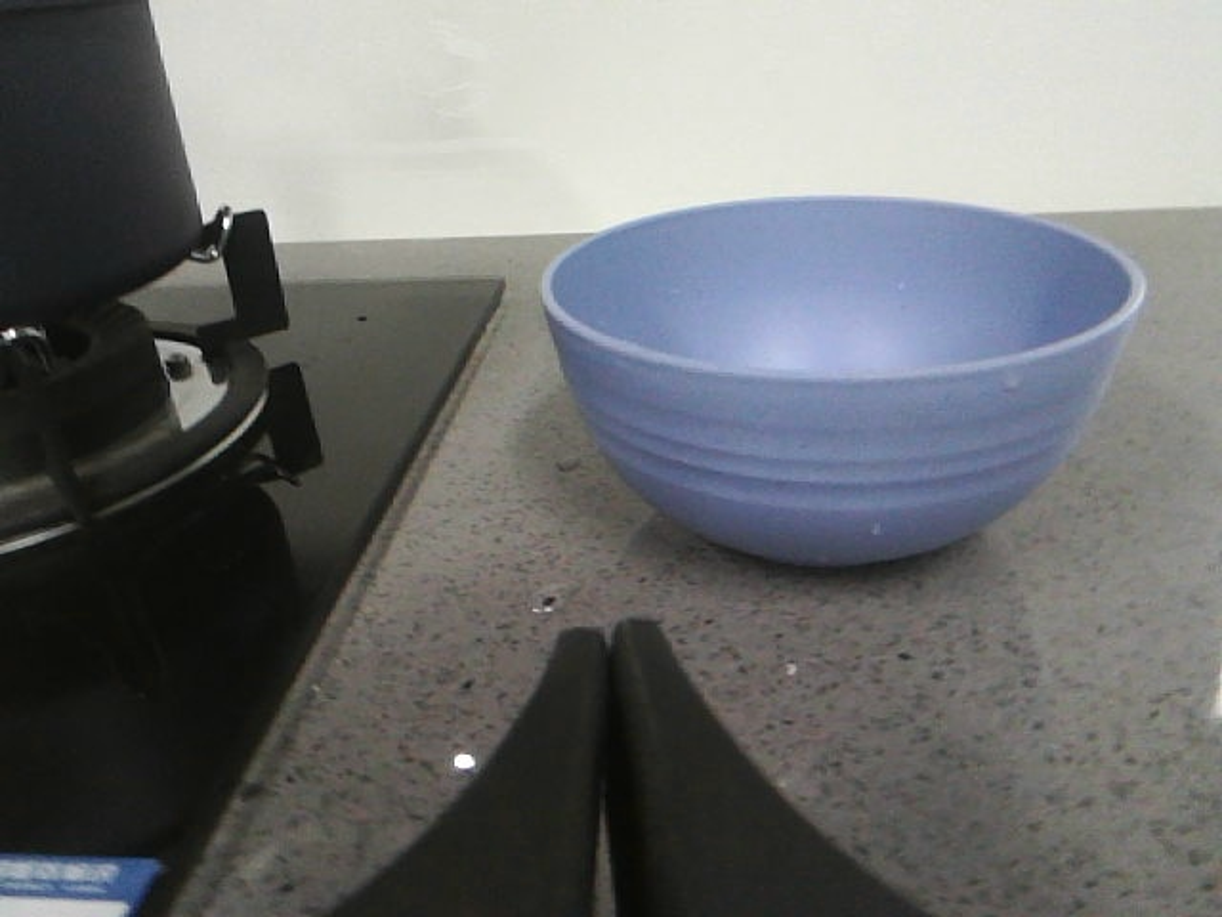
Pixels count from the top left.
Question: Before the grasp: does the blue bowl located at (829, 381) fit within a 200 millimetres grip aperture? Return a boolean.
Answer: True

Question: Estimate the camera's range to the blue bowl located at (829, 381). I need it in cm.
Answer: Roughly 18.2 centimetres from the viewpoint.

